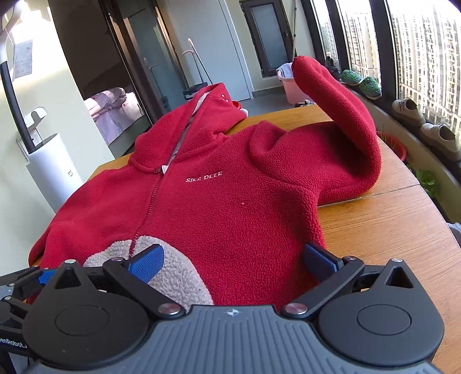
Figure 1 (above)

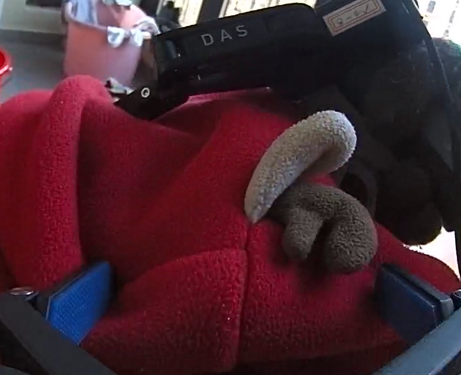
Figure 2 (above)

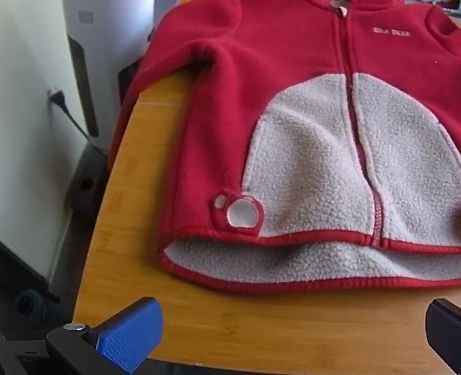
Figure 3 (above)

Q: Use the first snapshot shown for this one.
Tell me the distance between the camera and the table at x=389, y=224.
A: roughly 14.4 centimetres
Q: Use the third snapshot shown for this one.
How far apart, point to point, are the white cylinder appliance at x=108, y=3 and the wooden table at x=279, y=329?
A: roughly 50.6 centimetres
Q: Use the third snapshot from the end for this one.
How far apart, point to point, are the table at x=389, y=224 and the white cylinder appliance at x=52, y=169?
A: roughly 62.1 centimetres
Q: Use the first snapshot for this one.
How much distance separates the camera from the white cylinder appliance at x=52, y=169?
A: roughly 38.3 centimetres
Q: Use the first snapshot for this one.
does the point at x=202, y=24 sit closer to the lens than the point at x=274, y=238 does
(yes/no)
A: no
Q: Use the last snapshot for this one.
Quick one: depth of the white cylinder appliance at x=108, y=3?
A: roughly 56.1 centimetres
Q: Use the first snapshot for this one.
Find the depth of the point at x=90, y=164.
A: roughly 76.8 centimetres
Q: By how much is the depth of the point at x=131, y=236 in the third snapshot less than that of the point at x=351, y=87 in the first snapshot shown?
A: 87.0 centimetres
